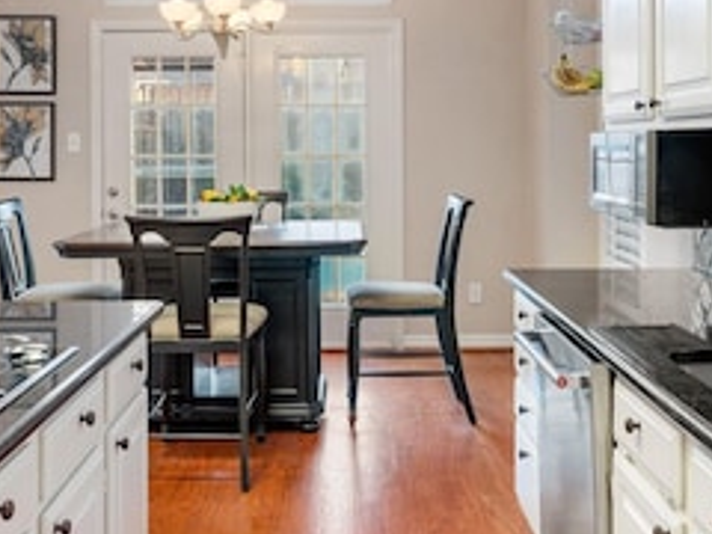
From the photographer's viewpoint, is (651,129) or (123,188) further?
(123,188)

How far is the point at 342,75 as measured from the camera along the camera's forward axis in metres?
5.79

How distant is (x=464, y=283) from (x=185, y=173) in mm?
1818

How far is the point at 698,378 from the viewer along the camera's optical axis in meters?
1.86

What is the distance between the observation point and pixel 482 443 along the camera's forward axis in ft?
13.9

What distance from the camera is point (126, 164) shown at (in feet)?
19.0

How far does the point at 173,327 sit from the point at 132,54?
2573 millimetres

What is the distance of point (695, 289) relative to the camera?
2847 mm

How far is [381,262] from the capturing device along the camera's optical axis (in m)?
5.91

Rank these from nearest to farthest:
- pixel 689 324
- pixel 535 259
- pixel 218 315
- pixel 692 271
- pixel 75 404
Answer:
1. pixel 75 404
2. pixel 689 324
3. pixel 692 271
4. pixel 218 315
5. pixel 535 259

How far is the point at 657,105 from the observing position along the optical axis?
98.2 inches

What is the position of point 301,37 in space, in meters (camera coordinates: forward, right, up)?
(5.73, -0.34, 1.40)

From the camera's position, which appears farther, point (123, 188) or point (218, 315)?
point (123, 188)

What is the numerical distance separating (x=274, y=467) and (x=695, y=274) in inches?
69.6

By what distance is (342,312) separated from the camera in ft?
20.0

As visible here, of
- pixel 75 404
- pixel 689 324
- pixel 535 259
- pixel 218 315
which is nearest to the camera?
pixel 75 404

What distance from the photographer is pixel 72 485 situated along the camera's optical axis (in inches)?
72.0

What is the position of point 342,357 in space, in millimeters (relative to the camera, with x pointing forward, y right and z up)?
(5947, -88, -527)

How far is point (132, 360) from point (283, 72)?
371 cm

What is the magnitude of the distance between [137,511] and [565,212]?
3420 mm

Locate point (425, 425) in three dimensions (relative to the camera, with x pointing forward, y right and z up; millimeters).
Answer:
(4462, 305, -693)

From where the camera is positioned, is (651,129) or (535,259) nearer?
(651,129)

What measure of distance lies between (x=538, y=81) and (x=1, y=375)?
14.5 feet
